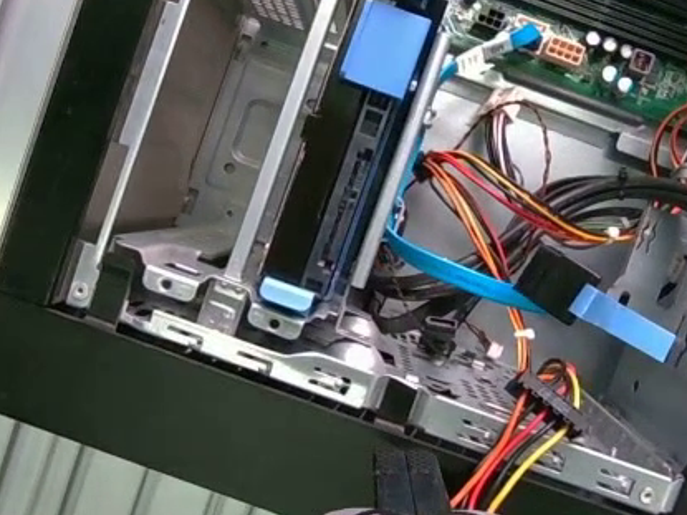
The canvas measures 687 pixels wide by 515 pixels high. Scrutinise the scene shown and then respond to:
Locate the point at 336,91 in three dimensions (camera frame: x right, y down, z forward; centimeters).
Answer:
(-0.2, -5.2, 20.5)

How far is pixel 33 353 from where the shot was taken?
0.196 m

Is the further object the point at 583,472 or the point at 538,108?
the point at 538,108

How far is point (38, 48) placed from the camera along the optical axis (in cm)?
36.4

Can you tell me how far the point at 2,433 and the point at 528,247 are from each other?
0.312m

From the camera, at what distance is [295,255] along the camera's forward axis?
0.689 ft

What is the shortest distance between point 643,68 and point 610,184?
0.076m

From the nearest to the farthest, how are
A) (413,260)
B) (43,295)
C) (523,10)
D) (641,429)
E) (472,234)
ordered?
(43,295)
(413,260)
(472,234)
(641,429)
(523,10)

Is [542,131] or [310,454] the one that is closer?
[310,454]

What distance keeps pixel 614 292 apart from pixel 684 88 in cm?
12.2

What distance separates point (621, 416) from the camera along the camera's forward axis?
32.8 centimetres

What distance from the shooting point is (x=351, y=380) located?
7.81 inches

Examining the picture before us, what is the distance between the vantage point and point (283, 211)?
0.209 meters

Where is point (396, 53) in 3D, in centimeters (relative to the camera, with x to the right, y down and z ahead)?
(1.6, -6.3, 20.0)

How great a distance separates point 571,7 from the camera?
326mm

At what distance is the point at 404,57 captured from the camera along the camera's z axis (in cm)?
20.0

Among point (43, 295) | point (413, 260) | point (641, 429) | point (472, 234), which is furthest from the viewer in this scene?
point (641, 429)

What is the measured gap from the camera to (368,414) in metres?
0.201

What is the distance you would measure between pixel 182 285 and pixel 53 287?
37mm

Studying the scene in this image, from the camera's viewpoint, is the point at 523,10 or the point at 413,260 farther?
the point at 523,10

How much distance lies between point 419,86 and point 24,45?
264 mm

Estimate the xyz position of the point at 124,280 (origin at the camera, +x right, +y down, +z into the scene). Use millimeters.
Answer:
(-65, 7, 198)

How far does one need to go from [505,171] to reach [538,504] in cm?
17.0
